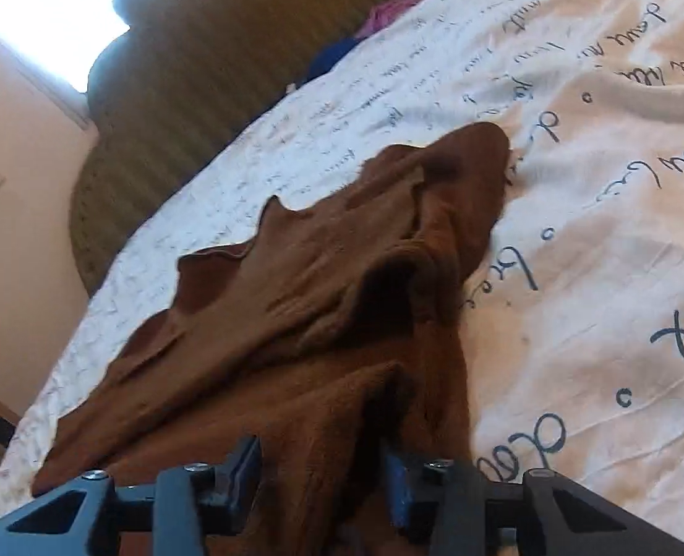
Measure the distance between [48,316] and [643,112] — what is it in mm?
1438

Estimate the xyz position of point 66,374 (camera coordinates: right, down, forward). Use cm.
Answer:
(-41.7, 13.6, 60.1)

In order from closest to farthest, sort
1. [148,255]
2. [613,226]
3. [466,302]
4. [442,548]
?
[442,548]
[613,226]
[466,302]
[148,255]

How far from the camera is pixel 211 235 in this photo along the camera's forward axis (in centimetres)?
56.1

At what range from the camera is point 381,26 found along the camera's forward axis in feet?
3.537

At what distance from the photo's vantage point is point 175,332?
0.353m

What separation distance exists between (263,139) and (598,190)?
640 mm

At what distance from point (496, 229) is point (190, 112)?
4.548 feet

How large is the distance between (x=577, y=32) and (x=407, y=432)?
11.76 inches

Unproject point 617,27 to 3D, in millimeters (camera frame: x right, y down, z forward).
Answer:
(171, -162, 221)

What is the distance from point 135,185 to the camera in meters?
1.280

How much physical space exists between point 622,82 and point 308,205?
0.271 m

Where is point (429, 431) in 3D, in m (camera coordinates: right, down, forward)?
(0.025, 0.043, 0.125)

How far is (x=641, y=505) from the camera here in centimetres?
8.1

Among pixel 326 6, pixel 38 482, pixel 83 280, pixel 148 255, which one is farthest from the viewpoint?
pixel 326 6

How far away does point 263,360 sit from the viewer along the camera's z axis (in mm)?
234

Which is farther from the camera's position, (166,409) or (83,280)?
(83,280)

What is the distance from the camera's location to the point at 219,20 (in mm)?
1376

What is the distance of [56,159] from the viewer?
1.192 metres

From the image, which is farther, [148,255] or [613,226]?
[148,255]

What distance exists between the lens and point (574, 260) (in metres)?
0.139

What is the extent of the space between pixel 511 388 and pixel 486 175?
0.114 meters
